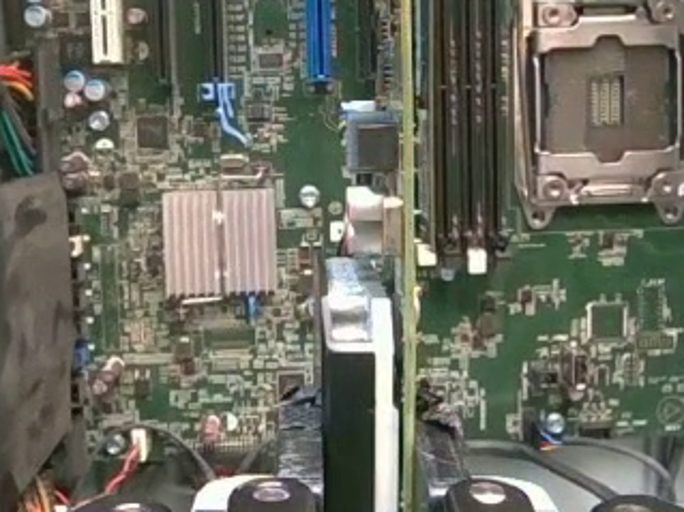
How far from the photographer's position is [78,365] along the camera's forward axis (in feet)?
1.099

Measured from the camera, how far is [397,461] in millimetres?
130

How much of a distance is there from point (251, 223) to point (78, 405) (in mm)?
99

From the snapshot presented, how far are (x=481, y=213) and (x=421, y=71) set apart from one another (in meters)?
0.062

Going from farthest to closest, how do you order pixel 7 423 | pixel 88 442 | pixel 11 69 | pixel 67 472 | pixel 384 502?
pixel 88 442 → pixel 67 472 → pixel 11 69 → pixel 7 423 → pixel 384 502

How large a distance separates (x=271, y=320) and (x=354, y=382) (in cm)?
22.3

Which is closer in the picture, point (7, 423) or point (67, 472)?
point (7, 423)

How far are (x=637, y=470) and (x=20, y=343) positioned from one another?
0.266 m

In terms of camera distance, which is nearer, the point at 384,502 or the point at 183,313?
the point at 384,502

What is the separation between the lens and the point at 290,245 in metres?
0.342

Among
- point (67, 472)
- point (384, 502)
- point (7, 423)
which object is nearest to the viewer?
point (384, 502)

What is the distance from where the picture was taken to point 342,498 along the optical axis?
12.7cm

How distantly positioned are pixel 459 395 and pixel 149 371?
0.421 ft

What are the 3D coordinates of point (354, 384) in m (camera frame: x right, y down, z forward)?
(0.002, 0.019, 0.127)

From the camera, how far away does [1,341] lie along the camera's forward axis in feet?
0.805

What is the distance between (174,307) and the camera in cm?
34.2

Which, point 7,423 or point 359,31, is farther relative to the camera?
point 359,31

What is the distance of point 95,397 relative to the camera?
0.347 meters

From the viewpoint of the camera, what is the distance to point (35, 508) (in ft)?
0.926

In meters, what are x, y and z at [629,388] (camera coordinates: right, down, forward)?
(0.121, 0.055, 0.364)

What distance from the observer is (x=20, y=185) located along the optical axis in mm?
265

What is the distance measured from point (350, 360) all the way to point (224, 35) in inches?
8.93

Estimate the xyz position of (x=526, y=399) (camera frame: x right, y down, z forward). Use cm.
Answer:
(7.7, 5.9, 36.1)
